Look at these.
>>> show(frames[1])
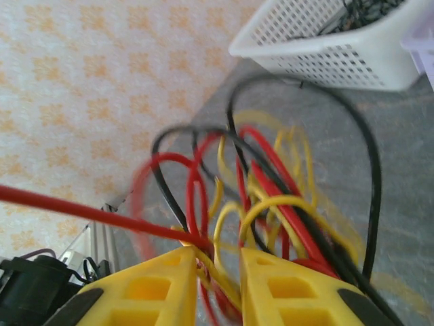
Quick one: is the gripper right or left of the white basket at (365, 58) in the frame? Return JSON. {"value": "left"}
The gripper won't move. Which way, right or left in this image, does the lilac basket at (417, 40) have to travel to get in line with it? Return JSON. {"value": "left"}
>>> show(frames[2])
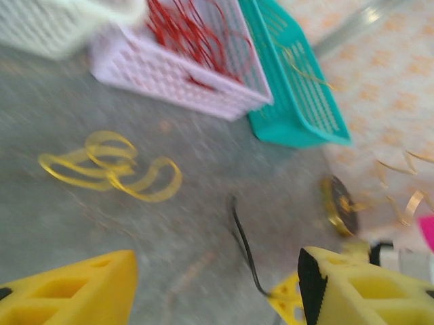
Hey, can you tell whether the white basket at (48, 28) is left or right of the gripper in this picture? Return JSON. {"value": "left"}
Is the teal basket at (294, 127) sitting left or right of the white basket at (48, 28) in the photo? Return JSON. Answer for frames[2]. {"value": "right"}
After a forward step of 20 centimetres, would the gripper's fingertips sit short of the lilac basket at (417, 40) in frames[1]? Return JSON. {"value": false}
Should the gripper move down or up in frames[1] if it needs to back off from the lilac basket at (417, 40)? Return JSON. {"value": "down"}
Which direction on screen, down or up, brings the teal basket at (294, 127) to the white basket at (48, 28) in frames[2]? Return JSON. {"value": "up"}
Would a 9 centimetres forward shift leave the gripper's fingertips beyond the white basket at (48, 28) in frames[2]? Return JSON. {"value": false}
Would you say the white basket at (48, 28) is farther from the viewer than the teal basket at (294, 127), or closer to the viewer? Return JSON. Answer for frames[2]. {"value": "closer"}
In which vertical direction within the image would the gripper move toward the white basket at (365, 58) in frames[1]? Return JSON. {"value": "up"}
